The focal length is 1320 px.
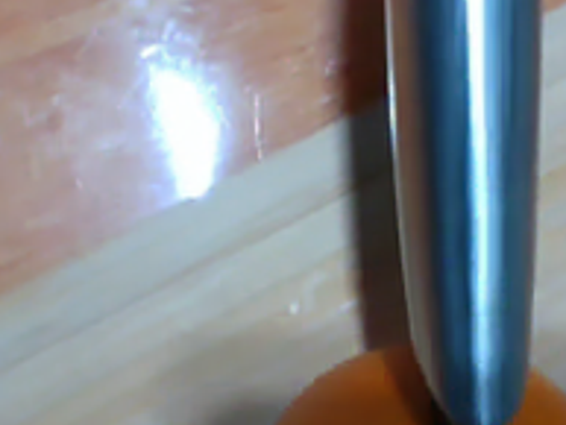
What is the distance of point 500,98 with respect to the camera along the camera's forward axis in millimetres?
200

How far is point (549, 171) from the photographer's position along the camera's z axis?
322 millimetres

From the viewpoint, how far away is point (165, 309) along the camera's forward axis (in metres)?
0.316

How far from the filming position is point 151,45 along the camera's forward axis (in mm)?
336

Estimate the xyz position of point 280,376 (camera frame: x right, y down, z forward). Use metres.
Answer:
(-0.001, 0.039, 0.316)

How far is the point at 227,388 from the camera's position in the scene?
315 mm

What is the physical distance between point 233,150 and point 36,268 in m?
0.058

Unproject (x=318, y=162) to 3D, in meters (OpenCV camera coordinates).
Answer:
(0.008, -0.012, 0.320)

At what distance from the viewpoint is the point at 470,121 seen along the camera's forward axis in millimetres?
200

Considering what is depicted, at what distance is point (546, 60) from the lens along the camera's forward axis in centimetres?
32.3

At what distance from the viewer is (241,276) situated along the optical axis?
1.040 ft

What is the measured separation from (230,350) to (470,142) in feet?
0.428

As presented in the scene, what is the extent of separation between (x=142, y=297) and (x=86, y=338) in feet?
0.054

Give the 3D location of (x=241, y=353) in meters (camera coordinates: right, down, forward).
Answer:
(-0.010, 0.034, 0.316)

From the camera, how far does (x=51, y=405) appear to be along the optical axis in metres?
0.313
